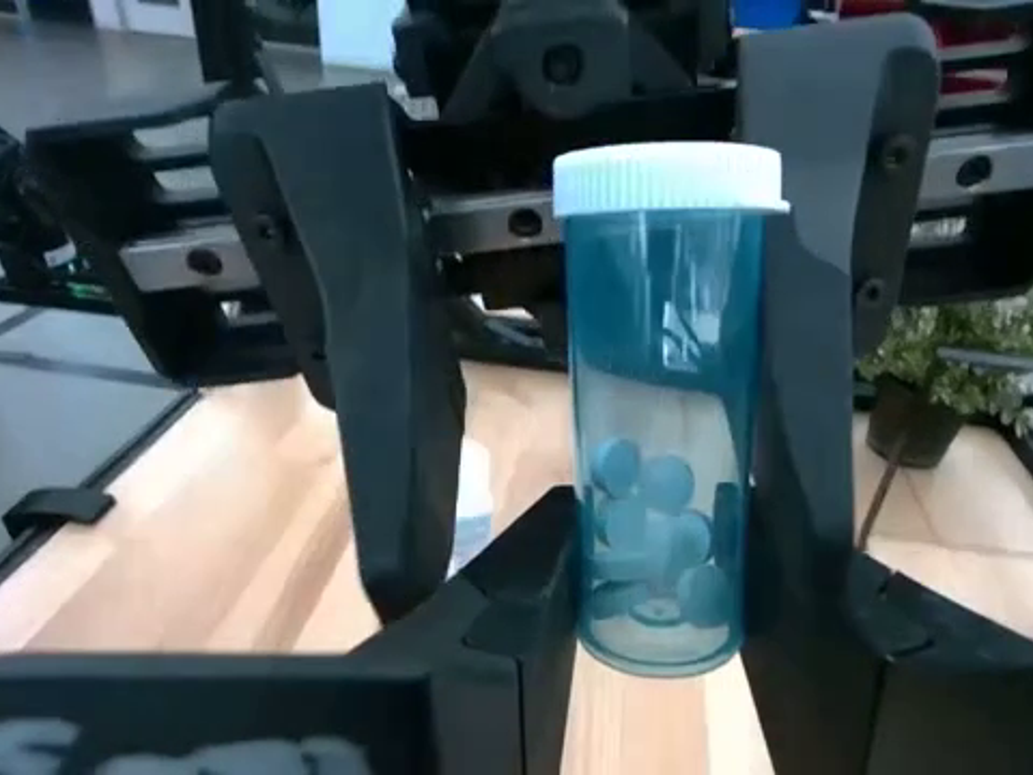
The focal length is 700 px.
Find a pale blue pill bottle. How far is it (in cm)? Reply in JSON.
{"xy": [666, 205], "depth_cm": 8.0}
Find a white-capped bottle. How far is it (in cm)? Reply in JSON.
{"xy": [474, 515], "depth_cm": 41.4}
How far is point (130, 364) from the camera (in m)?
2.19
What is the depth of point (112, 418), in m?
1.94
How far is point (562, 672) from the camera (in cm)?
8.2
